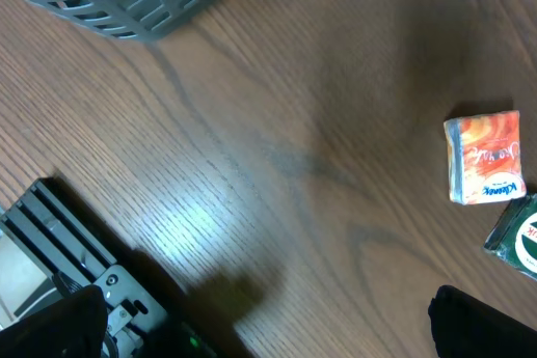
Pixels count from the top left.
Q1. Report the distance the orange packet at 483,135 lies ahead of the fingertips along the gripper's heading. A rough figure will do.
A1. 19 centimetres.

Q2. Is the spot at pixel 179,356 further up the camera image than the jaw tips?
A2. No.

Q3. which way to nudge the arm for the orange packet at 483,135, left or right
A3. Right.

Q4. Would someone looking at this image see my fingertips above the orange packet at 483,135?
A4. No.

